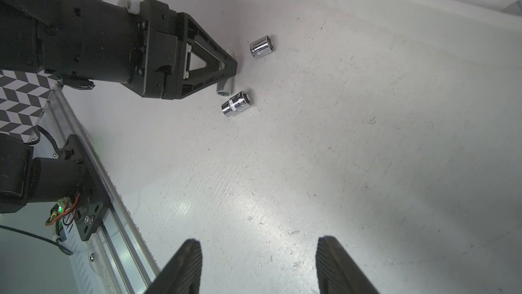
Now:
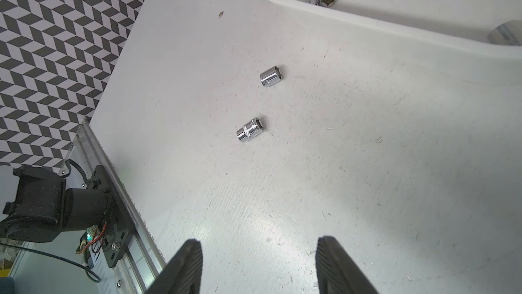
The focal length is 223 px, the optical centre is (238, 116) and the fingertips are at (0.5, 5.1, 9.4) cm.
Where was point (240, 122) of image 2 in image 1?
[226, 95]
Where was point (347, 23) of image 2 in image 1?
out of view
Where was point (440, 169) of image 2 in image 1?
[432, 153]
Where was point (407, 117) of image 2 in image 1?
[403, 99]
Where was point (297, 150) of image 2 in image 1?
[285, 128]
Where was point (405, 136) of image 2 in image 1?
[400, 118]
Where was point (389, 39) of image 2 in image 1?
[396, 6]
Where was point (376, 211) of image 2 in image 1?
[362, 194]
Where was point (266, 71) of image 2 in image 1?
[256, 41]
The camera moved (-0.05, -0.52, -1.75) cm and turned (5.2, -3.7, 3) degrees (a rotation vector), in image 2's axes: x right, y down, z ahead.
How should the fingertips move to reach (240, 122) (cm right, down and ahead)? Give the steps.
Match in image 1: (226, 95)
Lens distortion: small
Without the rotation = (226, 95) rotated by (-5.2, 3.7, -3) degrees = (240, 116)
Shift in y = 116 − 122 = -6 px, too small to triangulate
Estimated depth ≈ 26.5 cm
Right of the camera = (x − centre x) × depth ÷ focal length = (240 − 238) × 26.5 ÷ 223 = 0.2 cm
Down from the camera = (y − centre y) × depth ÷ focal length = (122 − 116) × 26.5 ÷ 223 = 0.7 cm
Offset = (right, down, depth) − fingertips = (0.2, 0.7, 26.5) − (0.5, 5.1, 9.4) = (-0.3, -4.4, 17.1) cm
If I closed now, would that point be between the fingertips? no
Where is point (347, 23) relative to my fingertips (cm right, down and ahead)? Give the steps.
Match in image 1: out of view, so can't triangulate
Estimated depth ≈ 15.9 cm
Right of the camera ≈ 7.7 cm
Down from the camera ≈ -6.2 cm
Offset = (right, down, depth) − fingertips = (7.7, -6.2, 15.9) − (0.5, 5.1, 9.4) = (7.2, -11.3, 6.5) cm
If I closed now, would that point be between the fingertips? no
